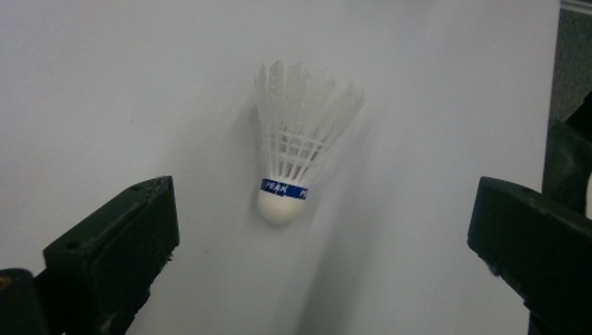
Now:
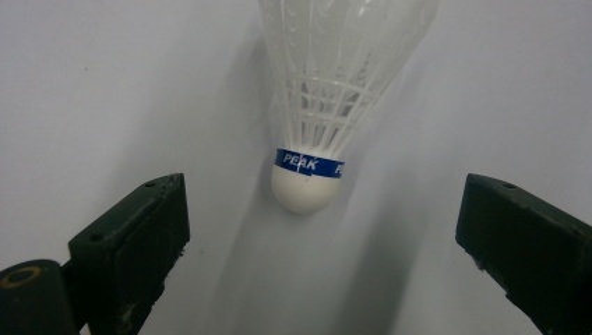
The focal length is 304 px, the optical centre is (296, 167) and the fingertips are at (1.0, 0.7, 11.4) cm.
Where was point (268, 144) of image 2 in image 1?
[258, 177]
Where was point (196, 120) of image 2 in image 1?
[205, 157]
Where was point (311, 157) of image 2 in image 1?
[284, 184]
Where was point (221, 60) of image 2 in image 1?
[227, 117]
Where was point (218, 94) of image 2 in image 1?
[223, 140]
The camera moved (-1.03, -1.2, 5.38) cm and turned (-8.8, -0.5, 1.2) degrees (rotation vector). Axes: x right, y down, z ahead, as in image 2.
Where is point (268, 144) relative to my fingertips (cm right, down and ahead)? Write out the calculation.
In image 1: (258, 177)
Lens distortion: small
Corrected for the turn = (258, 177) rotated by (8.8, 0.5, -1.2) degrees = (260, 131)
Shift in y = 131 - 144 = -13 px
Pixels from centre = 131 - 167 = -36 px
Depth = (focal length * move down - pixels from centre * move ahead) / shift = (304 * (-1.2) - (-36) * 5.38) / (-13) = (-364.8 - (-193.68)) / (-13) = -171.12 / (-13) = 13.2 cm
Right of the camera = (x - centre x) * depth / focal length = (268 - 296) * 13.2 / 304 = -1.2 cm
Down from the camera = (y - centre y) * depth / focal length = (144 - 167) * 13.2 / 304 = -1.0 cm
Offset = (right, down, depth) - fingertips = (-1.2, -1.0, 13.2) - (1.0, 0.7, 11.4) = (-2.2, -1.7, 1.8) cm
Between the fingers? no
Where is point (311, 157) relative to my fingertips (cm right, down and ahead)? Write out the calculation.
In image 1: (284, 184)
Lens distortion: small
Corrected for the turn = (284, 184) rotated by (8.8, 0.5, -1.2) degrees = (286, 137)
Shift in x = 286 - 311 = -25 px
Pixels from centre = 286 - 296 = -10 px
Depth = (focal length * move right - pixels from centre * move ahead) / shift = (304 * (-1.03) - (-10) * 5.38) / (-25) = (-313.12 - (-53.8)) / (-25) = -259.32 / (-25) = 10.4 cm
Right of the camera = (x - centre x) * depth / focal length = (311 - 296) * 10.4 / 304 = 0.5 cm
Down from the camera = (y - centre y) * depth / focal length = (157 - 167) * 10.4 / 304 = -0.3 cm
Offset = (right, down, depth) - fingertips = (0.5, -0.3, 10.4) - (1.0, 0.7, 11.4) = (-0.5, -1.0, -1.0) cm
Between the fingers? maybe
